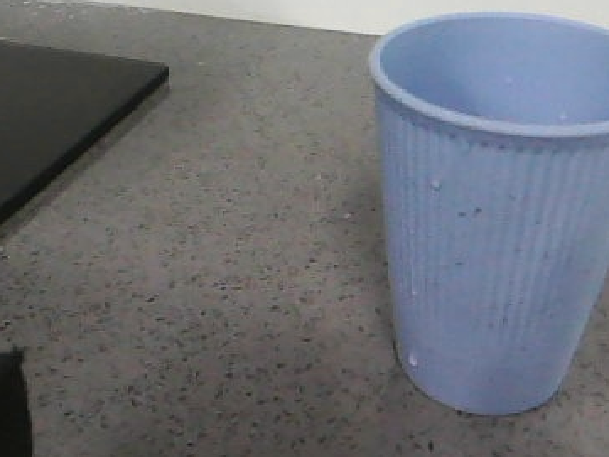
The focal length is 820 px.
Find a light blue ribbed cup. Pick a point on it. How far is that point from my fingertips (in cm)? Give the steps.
Where the fingertips would meet: at (345, 403), depth ~ 11.7 cm
Light blue ribbed cup: at (533, 179), depth ~ 19.3 cm
Forward = object depth - fingertip depth = 19.3 - 11.7 = 7.6 cm
Right of the fingertips ~ 4.5 cm
Down from the fingertips ~ -3.2 cm
Straight-line distance = sqrt(forward**2 + right**2 + down**2) = sqrt(7.6**2 + 4.5**2 + (-3.2)**2) = 9.4 cm
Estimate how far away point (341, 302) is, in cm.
30.1
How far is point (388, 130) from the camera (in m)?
0.21
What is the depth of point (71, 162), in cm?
38.4
